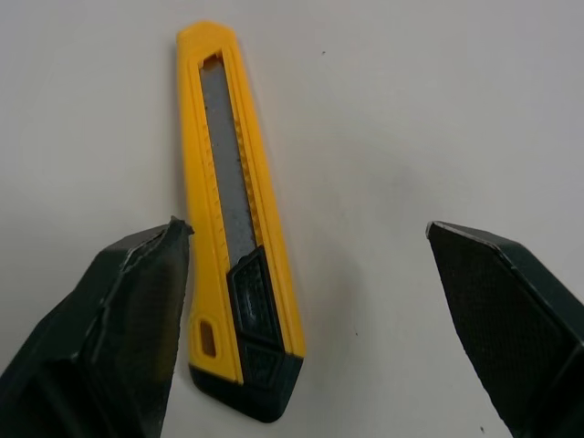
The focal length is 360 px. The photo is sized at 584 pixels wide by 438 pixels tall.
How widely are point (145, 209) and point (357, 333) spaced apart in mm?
80

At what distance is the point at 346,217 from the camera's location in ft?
0.404

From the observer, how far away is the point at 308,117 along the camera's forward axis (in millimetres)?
136

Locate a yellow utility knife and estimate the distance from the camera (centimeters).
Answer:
(239, 220), 12.0 centimeters

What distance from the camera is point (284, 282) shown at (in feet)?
0.372

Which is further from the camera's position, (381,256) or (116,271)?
(381,256)

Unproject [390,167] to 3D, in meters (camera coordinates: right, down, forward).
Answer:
(0.036, -0.018, 0.130)

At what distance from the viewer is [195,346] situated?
10.8cm

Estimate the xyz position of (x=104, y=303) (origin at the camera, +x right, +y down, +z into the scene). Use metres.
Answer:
(-0.031, 0.014, 0.058)

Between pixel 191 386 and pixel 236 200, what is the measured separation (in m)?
0.060

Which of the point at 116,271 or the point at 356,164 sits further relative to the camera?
the point at 356,164

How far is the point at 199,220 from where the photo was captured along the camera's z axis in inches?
4.70

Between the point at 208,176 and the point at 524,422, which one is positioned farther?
the point at 208,176

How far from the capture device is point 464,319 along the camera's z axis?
3.20 inches

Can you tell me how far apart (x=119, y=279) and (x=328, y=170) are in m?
0.085

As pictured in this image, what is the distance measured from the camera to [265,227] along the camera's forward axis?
0.119 metres

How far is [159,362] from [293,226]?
0.202 ft

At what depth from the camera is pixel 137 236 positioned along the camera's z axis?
8.2cm
